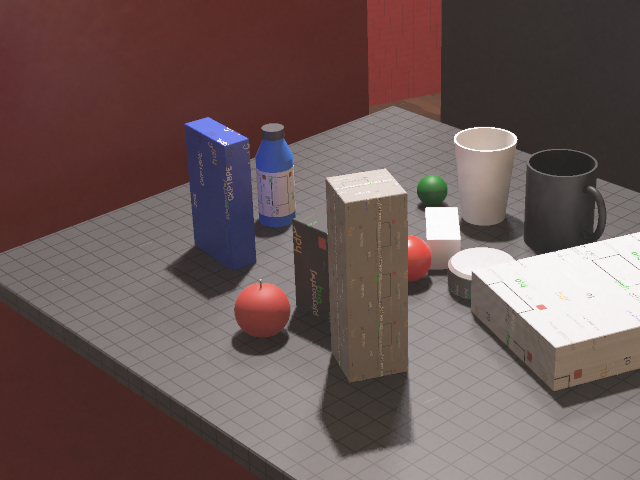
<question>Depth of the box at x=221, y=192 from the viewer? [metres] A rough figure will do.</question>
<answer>Looks like 1.7 metres.</answer>
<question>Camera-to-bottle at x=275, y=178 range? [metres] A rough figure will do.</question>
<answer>Looks like 1.8 metres.</answer>
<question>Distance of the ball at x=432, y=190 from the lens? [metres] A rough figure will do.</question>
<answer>It's about 1.8 metres away.</answer>
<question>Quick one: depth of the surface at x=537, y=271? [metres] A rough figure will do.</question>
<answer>Somewhere near 1.6 metres.</answer>
